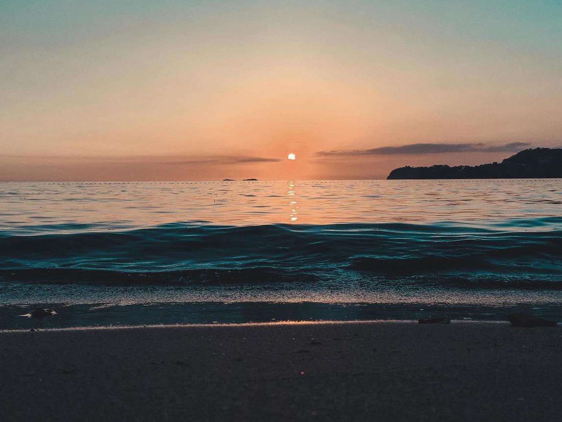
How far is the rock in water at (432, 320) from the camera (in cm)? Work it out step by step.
Edges: (417, 320), (450, 320)
Real size: about 36.4 cm
Size in pixels = 450 - 417 = 33 px
Focal length: about 500 px
Distance from the camera = focal length * real size / size in pixels = 500 * 36.4 / 33 = 551.5 cm
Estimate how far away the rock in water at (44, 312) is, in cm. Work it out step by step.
Edges: (29, 317), (56, 312)
Real size: about 35.8 cm
Size in pixels = sqrt((56 - 29)^2 + (317 - 312)^2) = 27 px
Distance from the camera = focal length * real size / size in pixels = 500 * 35.8 / 27 = 663.0 cm
